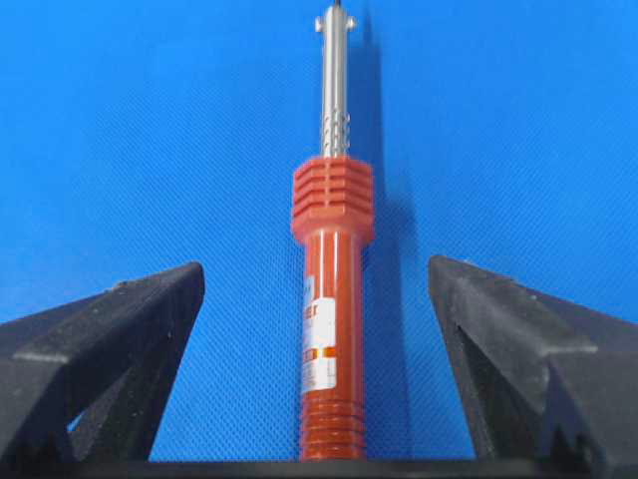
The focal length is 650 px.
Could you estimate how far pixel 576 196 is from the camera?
0.624ft

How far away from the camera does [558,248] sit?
0.600 ft

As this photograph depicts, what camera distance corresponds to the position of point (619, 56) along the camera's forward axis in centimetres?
21.1

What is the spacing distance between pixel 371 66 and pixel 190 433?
0.138m

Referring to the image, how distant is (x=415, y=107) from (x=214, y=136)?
0.071 m

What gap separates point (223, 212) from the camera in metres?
0.215

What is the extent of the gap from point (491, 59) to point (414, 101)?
0.101 ft

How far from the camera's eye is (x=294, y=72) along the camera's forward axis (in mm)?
234

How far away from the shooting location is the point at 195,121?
23.4 cm

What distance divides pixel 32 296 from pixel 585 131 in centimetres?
18.3

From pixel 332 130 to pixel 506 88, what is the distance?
6.5 centimetres

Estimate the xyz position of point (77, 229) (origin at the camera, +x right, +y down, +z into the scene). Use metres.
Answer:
(-0.081, -0.007, 0.220)

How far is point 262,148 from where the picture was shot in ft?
0.737

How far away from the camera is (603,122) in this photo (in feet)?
0.657

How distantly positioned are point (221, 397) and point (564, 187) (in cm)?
11.8

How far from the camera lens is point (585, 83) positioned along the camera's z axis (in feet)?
0.683

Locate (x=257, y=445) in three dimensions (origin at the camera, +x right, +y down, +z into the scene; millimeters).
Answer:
(-15, 53, 174)

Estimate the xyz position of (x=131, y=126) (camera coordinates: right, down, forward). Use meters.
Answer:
(-0.067, -0.045, 0.236)
